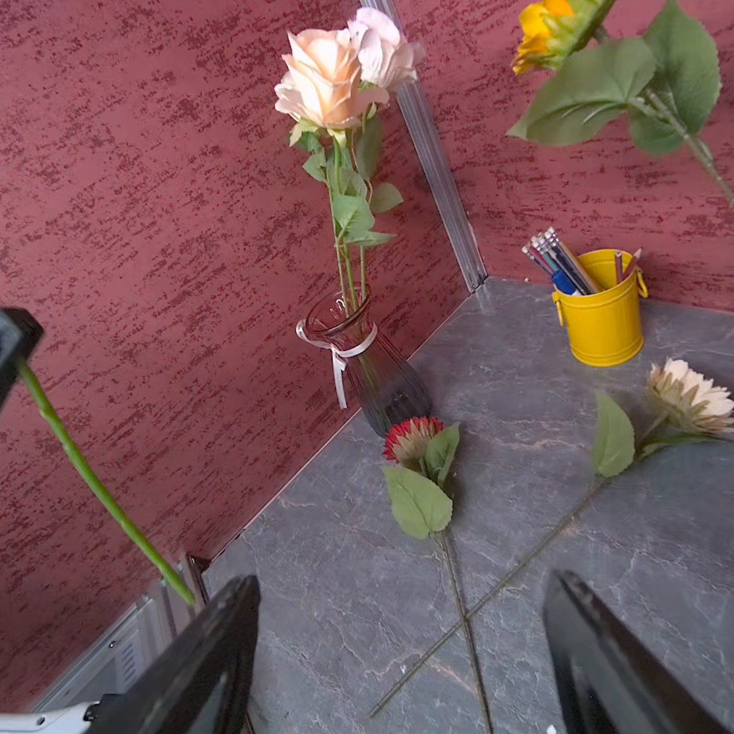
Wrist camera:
Q1. How much more must the gripper move forward for its fingers to be level with the cream sunflower at (x=690, y=399)?
A1. ~29.7 cm.

Q2. Camera view: the cream sunflower at (x=690, y=399) left or right of the gripper?
A2. Right.

